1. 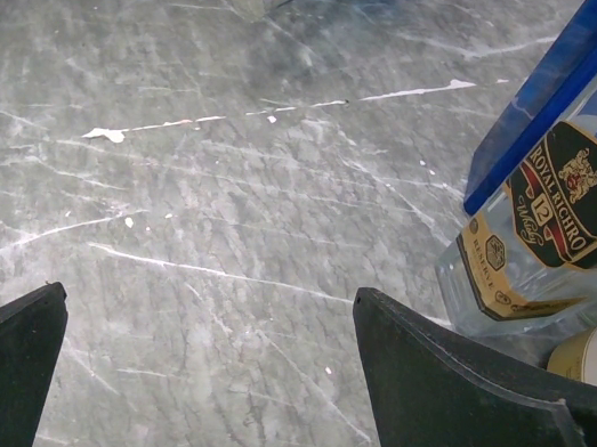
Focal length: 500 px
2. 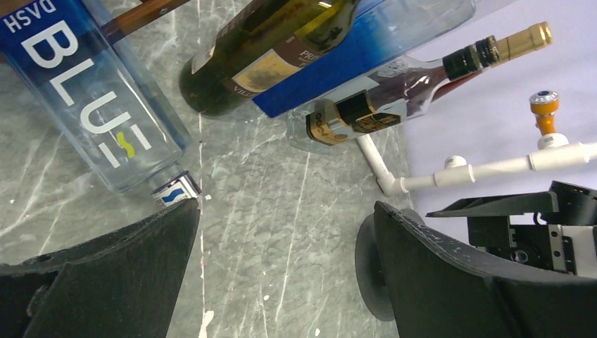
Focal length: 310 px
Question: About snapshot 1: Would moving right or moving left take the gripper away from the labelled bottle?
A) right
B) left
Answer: B

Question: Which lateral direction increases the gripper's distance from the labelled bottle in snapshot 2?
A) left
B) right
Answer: B

